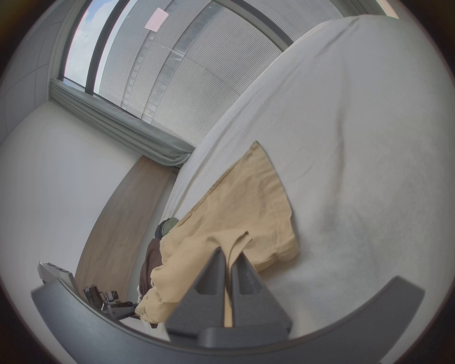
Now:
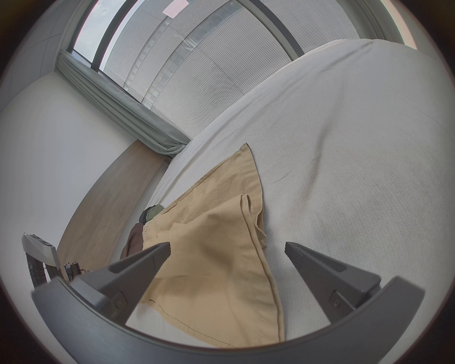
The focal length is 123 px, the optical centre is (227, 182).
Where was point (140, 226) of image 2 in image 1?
[157, 241]
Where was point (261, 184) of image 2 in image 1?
[281, 183]
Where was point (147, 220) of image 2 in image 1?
[163, 234]
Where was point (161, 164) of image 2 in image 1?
[169, 176]
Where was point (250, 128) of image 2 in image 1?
[256, 125]
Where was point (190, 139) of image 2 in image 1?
[194, 147]
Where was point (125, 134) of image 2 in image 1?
[130, 151]
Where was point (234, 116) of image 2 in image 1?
[236, 116]
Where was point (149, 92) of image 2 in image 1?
[147, 108]
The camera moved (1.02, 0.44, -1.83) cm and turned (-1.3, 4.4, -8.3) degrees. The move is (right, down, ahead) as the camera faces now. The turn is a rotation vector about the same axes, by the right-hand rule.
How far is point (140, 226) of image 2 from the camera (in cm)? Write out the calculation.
Same point in image 1: (157, 241)
Lens distortion: too large to triangulate
Depth ≈ 46.4 cm
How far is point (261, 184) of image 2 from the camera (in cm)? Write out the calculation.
Same point in image 1: (281, 183)
Lens distortion: small
Without the rotation = (281, 183) rotated by (1.3, -4.4, 8.3) degrees = (270, 187)
Disparity in x = 270 - 261 = 9 px, too small to triangulate
Depth ≈ 18.2 cm
